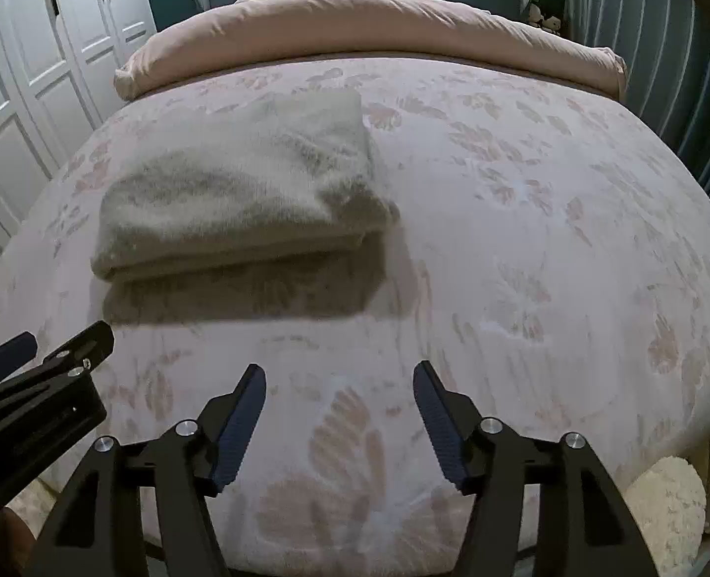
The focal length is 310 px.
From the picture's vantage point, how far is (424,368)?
0.114m

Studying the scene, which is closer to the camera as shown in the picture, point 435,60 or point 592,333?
point 592,333

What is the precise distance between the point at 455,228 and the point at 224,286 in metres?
0.188

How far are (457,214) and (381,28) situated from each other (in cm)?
65.1

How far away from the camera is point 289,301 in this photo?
0.204m

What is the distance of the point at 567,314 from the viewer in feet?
0.623

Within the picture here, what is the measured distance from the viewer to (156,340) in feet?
0.611

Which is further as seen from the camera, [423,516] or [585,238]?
[585,238]

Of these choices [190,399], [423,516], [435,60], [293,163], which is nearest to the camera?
[423,516]

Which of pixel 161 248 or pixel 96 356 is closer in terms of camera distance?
pixel 96 356

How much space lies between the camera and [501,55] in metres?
0.580

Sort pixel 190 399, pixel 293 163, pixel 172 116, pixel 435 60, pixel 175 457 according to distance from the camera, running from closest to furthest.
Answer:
pixel 175 457, pixel 190 399, pixel 293 163, pixel 172 116, pixel 435 60

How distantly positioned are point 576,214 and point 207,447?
0.354 metres

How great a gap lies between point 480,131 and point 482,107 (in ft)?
0.350

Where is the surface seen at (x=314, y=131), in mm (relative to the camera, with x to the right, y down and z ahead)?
(-32, -130, 228)

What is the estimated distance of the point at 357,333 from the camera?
19.0 centimetres

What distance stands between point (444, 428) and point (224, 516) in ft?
0.453

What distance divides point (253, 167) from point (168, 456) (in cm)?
19.6

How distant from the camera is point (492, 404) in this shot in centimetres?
15.9

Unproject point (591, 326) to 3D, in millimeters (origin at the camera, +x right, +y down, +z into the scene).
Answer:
(185, 29, 183)

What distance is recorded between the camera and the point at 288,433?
0.155m

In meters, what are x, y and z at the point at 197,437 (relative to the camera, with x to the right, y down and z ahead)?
(-0.043, 0.042, 0.069)

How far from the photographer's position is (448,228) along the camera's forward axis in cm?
24.0
